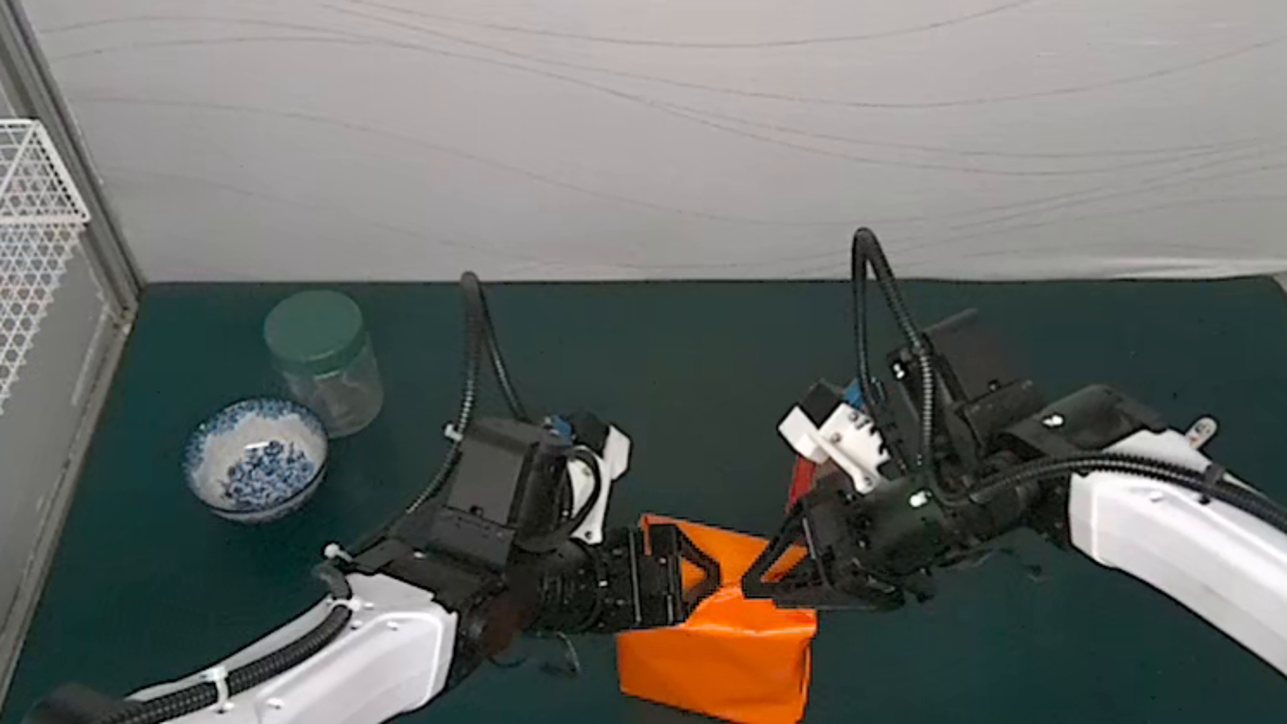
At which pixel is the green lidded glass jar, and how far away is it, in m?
(320, 342), 1.056 m
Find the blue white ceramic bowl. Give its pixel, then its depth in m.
(256, 459), 1.095 m
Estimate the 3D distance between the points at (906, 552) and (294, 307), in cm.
59.4
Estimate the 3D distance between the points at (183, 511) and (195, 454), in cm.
5.0
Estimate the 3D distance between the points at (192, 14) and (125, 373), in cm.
35.2
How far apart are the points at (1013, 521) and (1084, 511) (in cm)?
4.3
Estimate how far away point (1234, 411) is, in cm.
115.0
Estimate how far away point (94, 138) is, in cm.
114.9
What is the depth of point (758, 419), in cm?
85.7
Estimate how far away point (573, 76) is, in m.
1.100
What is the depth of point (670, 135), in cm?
114.2
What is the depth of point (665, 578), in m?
0.807
